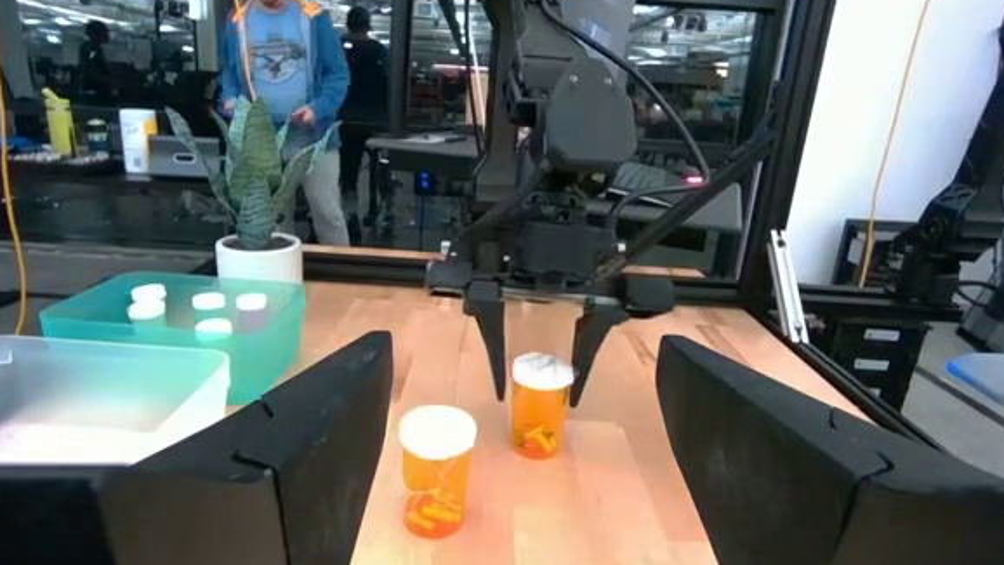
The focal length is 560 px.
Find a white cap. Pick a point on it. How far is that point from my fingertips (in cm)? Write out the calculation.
Where the fingertips would meet: pixel (529, 362), depth ≈ 11.0 cm
White cap: pixel (435, 425), depth ≈ 35.1 cm
Forward = object depth − fingertip depth = 35.1 − 11.0 = 24.1 cm
Right of the fingertips ≈ -3.7 cm
Down from the fingertips ≈ 8.1 cm
Total distance = √(forward² + right² + down²) = √(24.1² + (-3.7)² + 8.1²) = 25.7 cm
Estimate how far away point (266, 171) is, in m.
0.66
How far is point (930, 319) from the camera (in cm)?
79.4
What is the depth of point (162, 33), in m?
3.10
